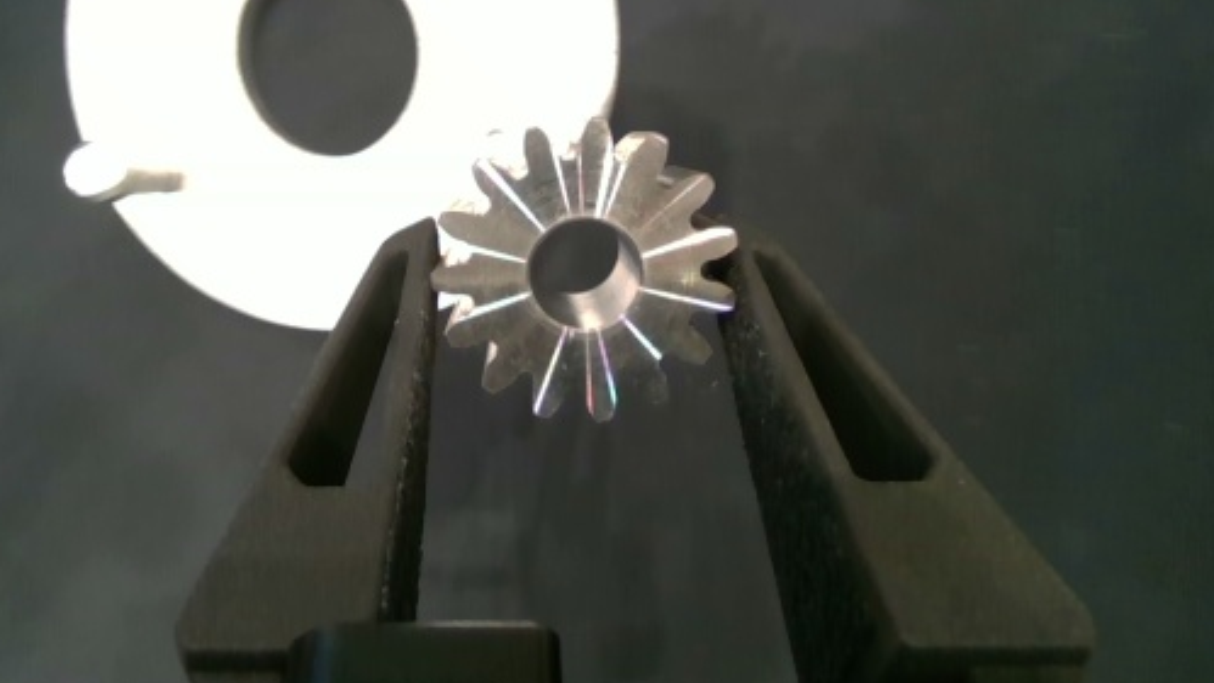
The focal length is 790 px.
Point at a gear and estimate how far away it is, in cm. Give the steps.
Location: (594, 207)
Edges: (579, 386), (590, 124)
Size in the image = sqrt((590 - 579)^2 + (386 - 124)^2) = 262 px
Physical size ≈ 3.8 cm
Distance from the camera = focal length * physical size / size in the image = 790 * 3.8 / 262 = 11.5 cm
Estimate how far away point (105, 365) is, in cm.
22.5
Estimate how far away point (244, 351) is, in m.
0.217
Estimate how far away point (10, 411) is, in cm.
23.2
